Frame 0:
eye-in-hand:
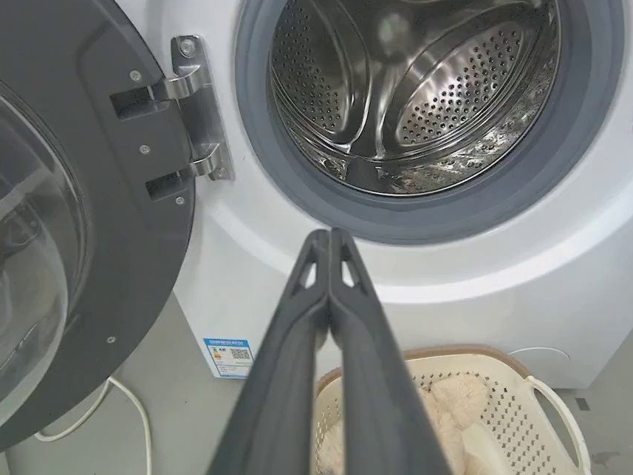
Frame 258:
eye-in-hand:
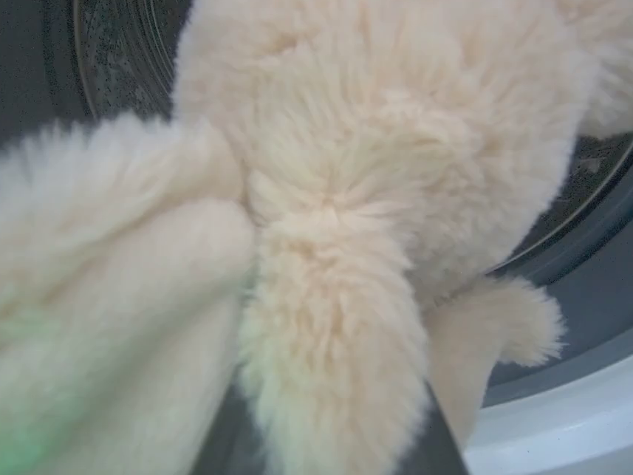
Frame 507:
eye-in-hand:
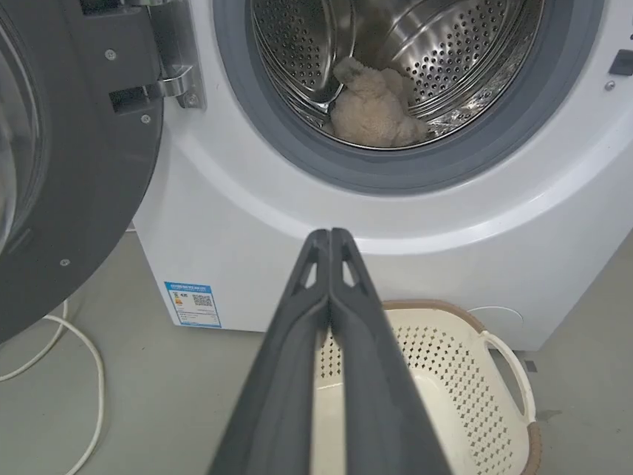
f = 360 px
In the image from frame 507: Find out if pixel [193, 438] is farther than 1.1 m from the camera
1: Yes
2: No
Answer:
2
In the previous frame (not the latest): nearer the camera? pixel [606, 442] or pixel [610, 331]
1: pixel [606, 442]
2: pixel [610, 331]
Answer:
2
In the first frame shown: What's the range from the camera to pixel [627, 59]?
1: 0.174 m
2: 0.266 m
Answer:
2
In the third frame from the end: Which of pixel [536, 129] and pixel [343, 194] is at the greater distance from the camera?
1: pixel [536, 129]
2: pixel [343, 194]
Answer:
2
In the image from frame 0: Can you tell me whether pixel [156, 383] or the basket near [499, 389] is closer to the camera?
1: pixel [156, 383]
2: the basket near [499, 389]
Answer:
2
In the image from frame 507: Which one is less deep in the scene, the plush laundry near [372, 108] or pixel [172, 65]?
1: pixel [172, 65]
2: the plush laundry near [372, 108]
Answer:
1
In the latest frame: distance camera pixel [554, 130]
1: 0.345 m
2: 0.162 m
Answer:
1
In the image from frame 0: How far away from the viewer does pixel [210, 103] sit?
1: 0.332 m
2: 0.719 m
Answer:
1
